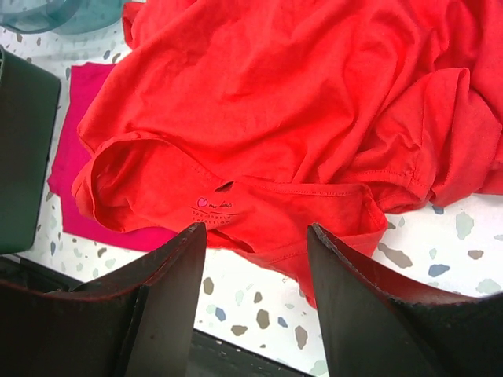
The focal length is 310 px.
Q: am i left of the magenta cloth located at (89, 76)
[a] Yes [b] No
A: [b]
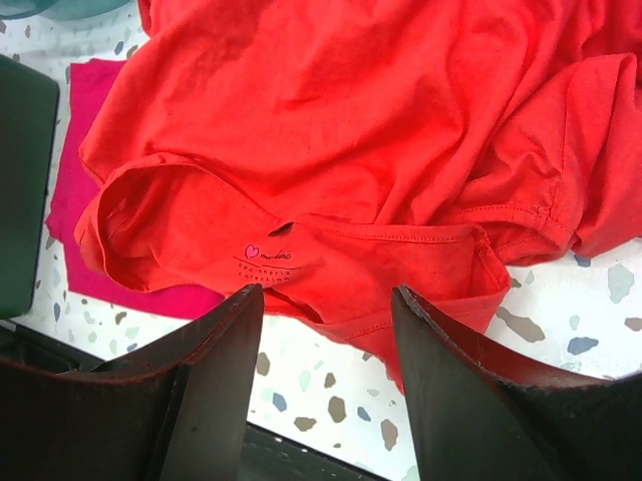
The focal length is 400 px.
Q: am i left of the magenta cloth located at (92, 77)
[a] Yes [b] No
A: [b]
